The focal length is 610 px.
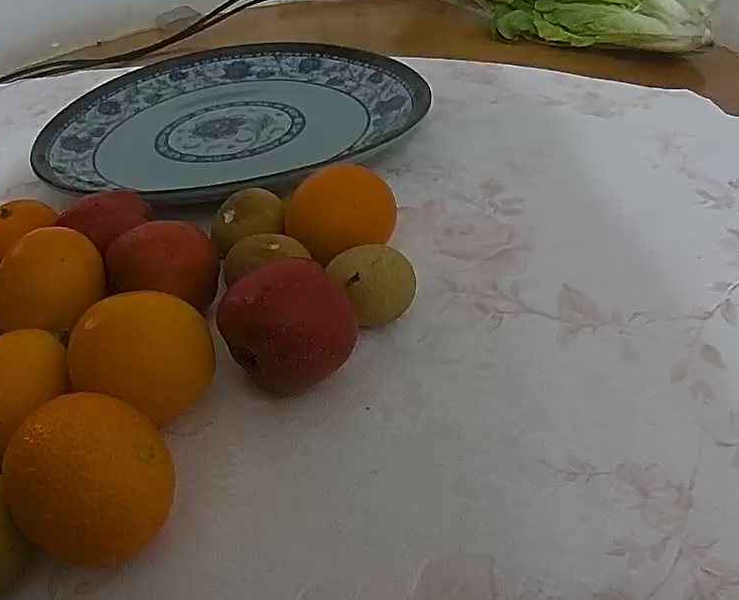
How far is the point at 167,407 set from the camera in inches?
5.10

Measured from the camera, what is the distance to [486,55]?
0.396 meters

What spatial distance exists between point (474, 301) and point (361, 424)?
2.25 inches

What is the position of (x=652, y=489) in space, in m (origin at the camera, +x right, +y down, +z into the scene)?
(0.068, 0.042, 0.130)

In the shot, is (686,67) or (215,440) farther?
(686,67)

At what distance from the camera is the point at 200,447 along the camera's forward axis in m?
0.139

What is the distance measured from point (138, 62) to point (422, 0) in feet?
0.872

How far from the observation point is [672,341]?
16.9 cm

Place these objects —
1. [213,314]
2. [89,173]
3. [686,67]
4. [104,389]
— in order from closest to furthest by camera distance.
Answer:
[104,389], [213,314], [89,173], [686,67]

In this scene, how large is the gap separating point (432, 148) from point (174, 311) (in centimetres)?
15.9

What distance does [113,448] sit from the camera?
0.103 meters

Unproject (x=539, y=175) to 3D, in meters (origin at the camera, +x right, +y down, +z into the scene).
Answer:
(0.069, -0.054, 0.244)

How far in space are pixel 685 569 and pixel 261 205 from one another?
151 millimetres

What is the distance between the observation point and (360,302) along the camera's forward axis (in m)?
0.158

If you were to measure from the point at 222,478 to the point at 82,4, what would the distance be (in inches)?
19.74

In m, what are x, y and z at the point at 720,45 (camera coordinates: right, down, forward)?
(0.368, -0.300, 0.548)

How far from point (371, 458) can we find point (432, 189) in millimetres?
125

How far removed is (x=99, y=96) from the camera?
0.289 metres

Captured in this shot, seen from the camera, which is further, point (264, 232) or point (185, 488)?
point (264, 232)

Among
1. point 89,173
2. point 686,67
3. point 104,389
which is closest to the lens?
point 104,389

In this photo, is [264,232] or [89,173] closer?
[264,232]

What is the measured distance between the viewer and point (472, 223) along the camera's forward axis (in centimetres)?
21.4

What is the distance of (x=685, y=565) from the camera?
0.373 ft
